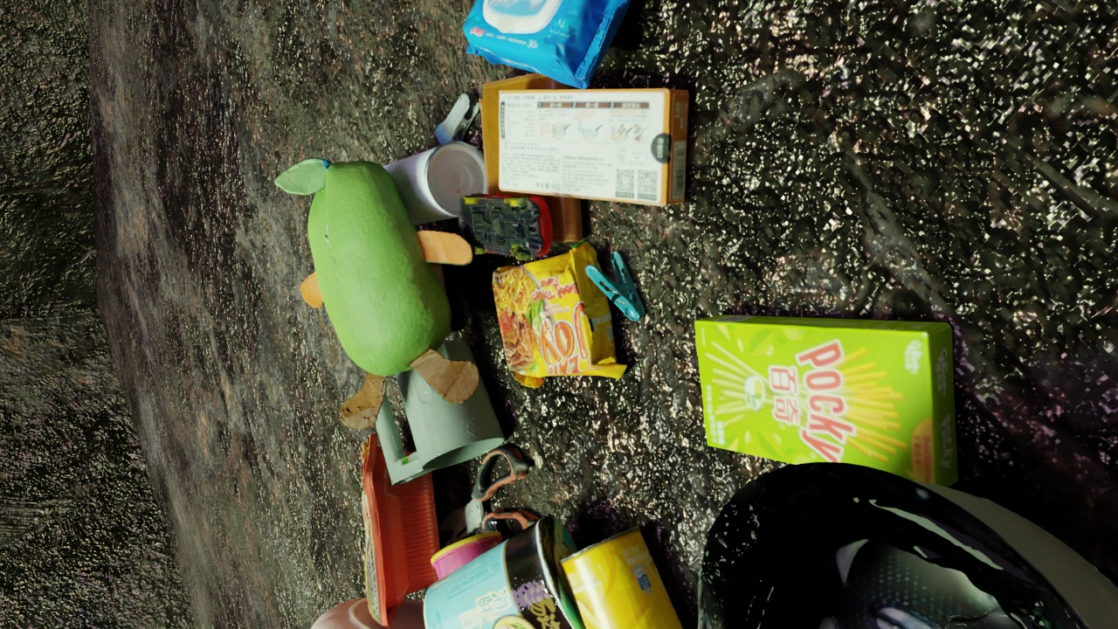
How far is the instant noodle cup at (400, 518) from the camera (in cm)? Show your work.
Opposite edges: (375, 434), (384, 626)
Real size ≈ 20.8 cm
Size in pixels = sqrt((384 - 375)^2 + (626 - 434)^2) = 192 px
Focal length ≈ 800 px
Distance from the camera = focal length * real size / size in pixels = 800 * 20.8 / 192 = 86.7 cm
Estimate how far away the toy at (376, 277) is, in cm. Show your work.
Opposite edges: (301, 162), (373, 426)
Real size ≈ 24.5 cm
Size in pixels = sqrt((373 - 301)^2 + (426 - 162)^2) = 274 px
Distance from the camera = focal length * real size / size in pixels = 800 * 24.5 / 274 = 71.5 cm
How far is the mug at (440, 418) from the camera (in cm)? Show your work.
Opposite edges: (376, 432), (487, 392)
Real size ≈ 11.5 cm
Size in pixels = sqrt((487 - 376)^2 + (432 - 392)^2) = 118 px
Distance from the camera = focal length * real size / size in pixels = 800 * 11.5 / 118 = 78.0 cm
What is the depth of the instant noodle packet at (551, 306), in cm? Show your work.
Opposite edges: (582, 242), (617, 378)
Real size ≈ 11.3 cm
Size in pixels = sqrt((617 - 582)^2 + (378 - 242)^2) = 140 px
Distance from the camera = focal length * real size / size in pixels = 800 * 11.3 / 140 = 64.6 cm
